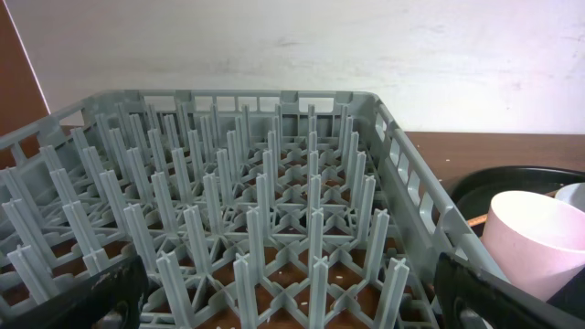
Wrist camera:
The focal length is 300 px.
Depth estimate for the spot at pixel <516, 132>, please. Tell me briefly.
It's about 61.7 cm away.
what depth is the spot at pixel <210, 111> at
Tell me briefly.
Its depth is about 53.6 cm.
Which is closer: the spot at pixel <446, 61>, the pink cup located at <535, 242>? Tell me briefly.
The pink cup located at <535, 242>, by the look of it.
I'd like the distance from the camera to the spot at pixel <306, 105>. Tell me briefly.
Close to 55.2 cm.
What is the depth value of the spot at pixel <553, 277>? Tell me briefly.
Roughly 23.1 cm.
